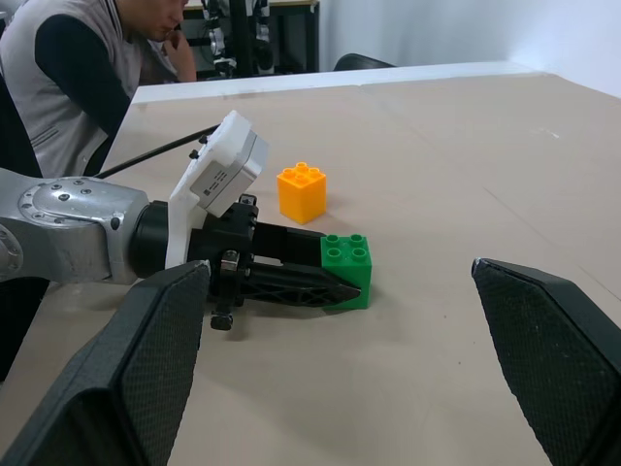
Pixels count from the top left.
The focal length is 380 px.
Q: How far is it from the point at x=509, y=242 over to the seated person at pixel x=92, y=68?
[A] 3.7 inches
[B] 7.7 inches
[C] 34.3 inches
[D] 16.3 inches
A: C
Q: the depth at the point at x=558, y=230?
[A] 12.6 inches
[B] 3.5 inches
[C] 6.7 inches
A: A
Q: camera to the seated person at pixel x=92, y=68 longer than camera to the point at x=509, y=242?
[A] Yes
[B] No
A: A
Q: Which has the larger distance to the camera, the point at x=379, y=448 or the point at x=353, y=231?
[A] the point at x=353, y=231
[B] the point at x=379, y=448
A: A
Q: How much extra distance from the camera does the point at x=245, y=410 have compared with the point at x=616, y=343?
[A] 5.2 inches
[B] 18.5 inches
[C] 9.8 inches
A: A
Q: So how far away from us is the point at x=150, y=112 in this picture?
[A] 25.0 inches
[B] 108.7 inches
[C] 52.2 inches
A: A
